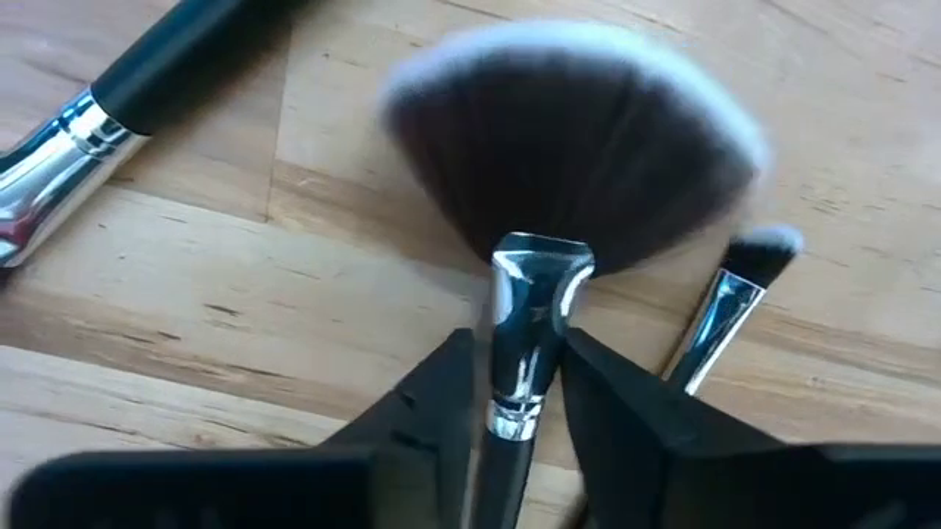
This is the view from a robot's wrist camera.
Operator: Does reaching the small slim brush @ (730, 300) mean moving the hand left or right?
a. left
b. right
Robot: b
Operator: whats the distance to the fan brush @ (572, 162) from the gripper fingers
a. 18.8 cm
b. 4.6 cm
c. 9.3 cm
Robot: b
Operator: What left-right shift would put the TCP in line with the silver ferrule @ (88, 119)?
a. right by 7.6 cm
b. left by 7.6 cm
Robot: b
